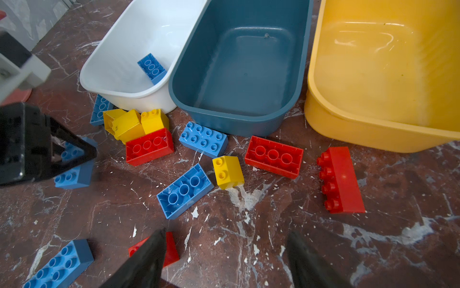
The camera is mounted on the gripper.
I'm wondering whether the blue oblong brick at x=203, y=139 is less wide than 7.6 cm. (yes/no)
Yes
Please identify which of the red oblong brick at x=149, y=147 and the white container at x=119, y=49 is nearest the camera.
The red oblong brick is nearer the lens.
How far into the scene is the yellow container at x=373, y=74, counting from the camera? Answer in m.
Depth: 0.239 m.
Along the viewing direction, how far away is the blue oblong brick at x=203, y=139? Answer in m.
Roughly 0.226 m.
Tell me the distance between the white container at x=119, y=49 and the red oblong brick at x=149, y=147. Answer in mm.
About 202 mm apart.
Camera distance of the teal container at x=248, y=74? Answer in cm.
Approximately 27.8 cm.
